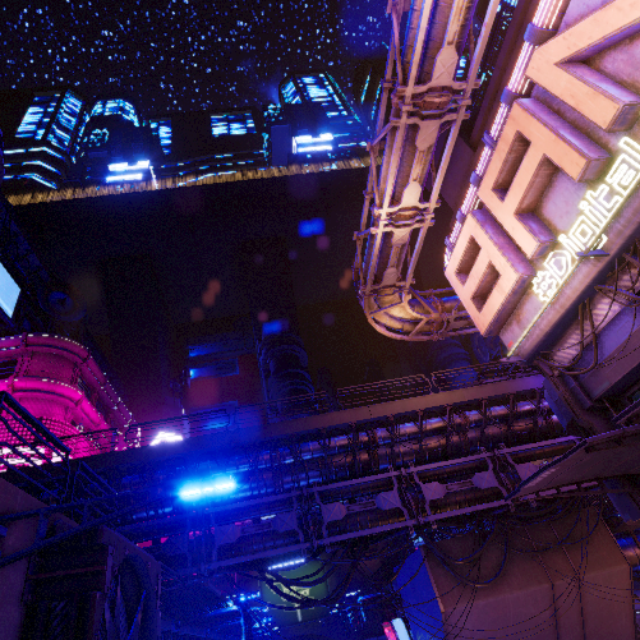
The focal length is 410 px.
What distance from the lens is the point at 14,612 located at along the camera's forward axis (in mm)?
5741

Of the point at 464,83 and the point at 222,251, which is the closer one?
the point at 464,83

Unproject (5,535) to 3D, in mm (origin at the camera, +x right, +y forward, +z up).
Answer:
(-4222, 5426, -2870)

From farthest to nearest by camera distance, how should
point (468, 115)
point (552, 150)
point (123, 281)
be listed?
point (123, 281), point (468, 115), point (552, 150)

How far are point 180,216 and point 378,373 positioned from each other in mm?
45046

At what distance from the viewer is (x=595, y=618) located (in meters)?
23.1

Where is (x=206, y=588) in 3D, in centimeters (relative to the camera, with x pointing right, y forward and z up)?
(-317, 1167, -728)

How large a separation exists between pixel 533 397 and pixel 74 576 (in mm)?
23407

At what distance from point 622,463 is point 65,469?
42.2 feet

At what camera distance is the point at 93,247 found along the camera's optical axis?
67.1 meters

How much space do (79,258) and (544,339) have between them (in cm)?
7391

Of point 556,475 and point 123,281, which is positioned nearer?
point 556,475

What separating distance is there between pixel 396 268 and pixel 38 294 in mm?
35244

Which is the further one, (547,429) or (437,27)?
(547,429)

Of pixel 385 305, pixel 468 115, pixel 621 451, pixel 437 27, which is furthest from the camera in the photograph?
pixel 385 305

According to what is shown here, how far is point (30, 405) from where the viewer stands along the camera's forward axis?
1324 inches

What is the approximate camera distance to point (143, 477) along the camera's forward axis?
63.2 feet

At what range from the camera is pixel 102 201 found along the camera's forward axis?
70.5 m

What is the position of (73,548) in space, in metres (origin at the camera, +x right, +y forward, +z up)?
(-3.95, 6.55, -3.61)

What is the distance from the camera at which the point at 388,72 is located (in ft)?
47.5

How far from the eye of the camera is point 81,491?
18.7m

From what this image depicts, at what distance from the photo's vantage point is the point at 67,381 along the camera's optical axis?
3727 cm

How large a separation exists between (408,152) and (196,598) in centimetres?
1709
